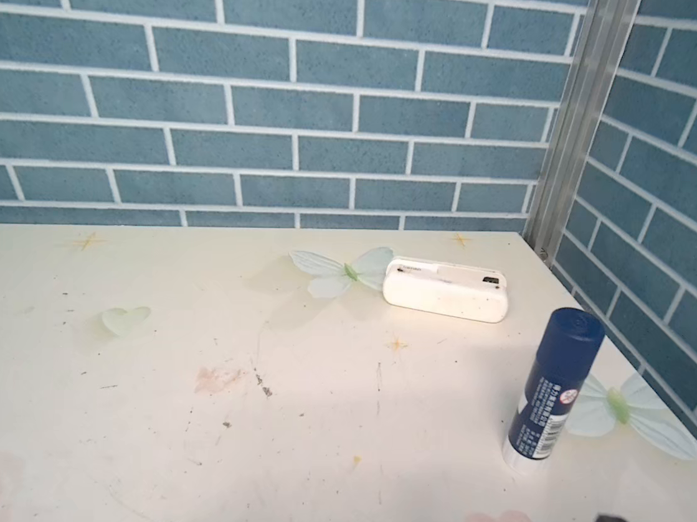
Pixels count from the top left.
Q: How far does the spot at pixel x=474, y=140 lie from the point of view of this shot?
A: It's about 0.483 m away.
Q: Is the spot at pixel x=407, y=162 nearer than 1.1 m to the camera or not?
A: Yes.
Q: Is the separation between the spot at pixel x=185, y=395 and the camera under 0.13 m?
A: No.
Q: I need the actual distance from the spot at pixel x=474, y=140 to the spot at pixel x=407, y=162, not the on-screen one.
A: My estimate is 0.080 m.
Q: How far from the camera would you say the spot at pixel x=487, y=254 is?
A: Around 0.453 m.
